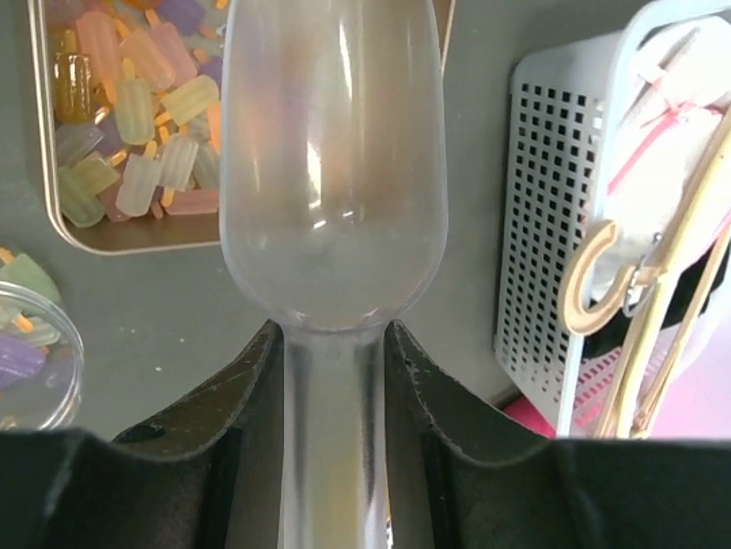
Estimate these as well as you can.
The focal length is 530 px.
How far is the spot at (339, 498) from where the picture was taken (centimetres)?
I'd say 13.2 centimetres.
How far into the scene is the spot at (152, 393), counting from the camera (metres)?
About 0.305 metres from the camera.
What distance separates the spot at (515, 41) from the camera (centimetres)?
Around 37.7 centimetres.
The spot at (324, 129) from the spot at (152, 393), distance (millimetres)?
Estimated: 229 millimetres.
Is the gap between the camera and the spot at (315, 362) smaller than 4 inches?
no
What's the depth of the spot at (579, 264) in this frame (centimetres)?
It's about 31.5 centimetres away.
